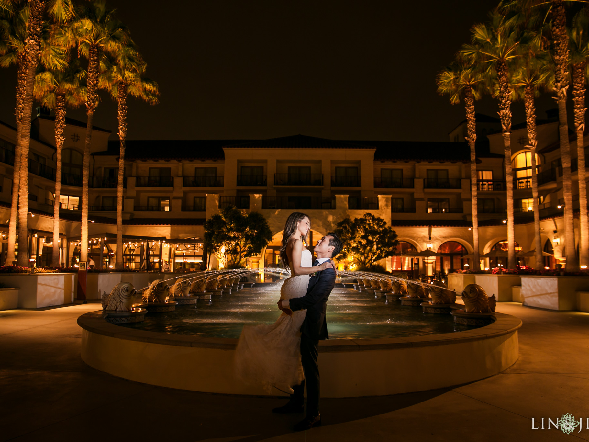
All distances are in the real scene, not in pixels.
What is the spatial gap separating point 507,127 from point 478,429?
76.4 ft

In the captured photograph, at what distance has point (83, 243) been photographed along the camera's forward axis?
23.3 meters

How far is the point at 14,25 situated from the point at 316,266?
2249 cm

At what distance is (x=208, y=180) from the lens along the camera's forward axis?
150 ft

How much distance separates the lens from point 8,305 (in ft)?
50.1

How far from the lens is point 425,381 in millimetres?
5644

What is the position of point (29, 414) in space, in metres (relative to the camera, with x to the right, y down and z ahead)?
(-2.85, 2.08, 4.76)

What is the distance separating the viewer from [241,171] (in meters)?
43.7

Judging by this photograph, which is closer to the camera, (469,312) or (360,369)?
(360,369)

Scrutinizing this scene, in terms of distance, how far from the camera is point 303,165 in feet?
142

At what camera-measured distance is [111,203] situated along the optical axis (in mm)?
45981

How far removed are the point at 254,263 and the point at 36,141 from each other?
23.4 metres

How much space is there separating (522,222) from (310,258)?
36056 millimetres

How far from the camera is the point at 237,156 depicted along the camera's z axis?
139ft

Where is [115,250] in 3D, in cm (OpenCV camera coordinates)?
(-1561, 258, 3853)

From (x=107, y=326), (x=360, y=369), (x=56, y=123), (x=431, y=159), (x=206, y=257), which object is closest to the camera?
(x=360, y=369)

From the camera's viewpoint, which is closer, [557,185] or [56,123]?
[56,123]

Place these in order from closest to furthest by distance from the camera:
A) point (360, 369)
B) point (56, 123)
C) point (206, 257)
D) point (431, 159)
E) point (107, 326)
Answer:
1. point (360, 369)
2. point (107, 326)
3. point (56, 123)
4. point (206, 257)
5. point (431, 159)

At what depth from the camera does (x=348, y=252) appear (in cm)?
3202

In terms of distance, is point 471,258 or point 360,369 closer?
point 360,369

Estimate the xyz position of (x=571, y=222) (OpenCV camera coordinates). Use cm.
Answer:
(1196, 7, 1880)

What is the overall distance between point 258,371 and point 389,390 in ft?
6.17

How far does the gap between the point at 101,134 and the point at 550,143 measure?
47292 mm
